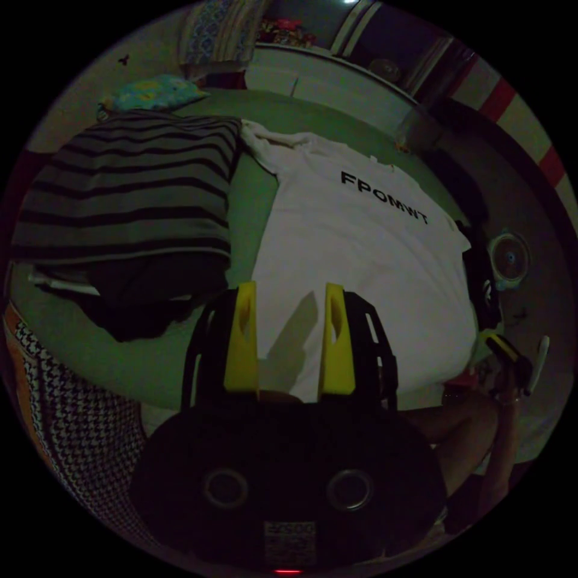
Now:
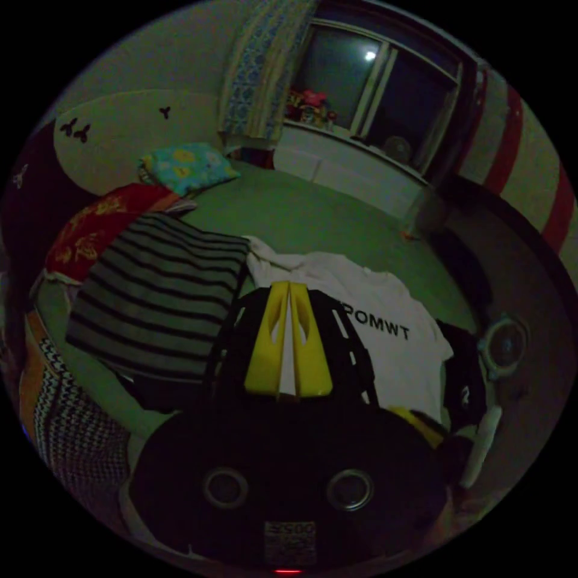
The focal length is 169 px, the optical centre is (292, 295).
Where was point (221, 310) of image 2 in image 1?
[222, 159]
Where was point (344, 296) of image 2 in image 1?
[357, 173]
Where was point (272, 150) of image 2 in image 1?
[243, 71]
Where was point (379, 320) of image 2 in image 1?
[398, 202]
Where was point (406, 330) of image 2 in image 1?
[424, 216]
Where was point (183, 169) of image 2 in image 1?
[148, 94]
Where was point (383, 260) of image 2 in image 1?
[384, 157]
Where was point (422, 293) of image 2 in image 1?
[428, 193]
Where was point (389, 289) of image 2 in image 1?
[399, 179]
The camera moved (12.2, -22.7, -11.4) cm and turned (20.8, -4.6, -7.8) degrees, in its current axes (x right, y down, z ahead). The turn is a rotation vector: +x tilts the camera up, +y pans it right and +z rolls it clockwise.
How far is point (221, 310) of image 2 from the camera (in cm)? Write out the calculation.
Same point in image 1: (222, 159)
Lens distortion: too large to triangulate
Depth by eye: about 47.7 cm
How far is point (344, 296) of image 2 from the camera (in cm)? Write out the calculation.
Same point in image 1: (357, 173)
Lens distortion: too large to triangulate
Depth by eye: about 77.4 cm
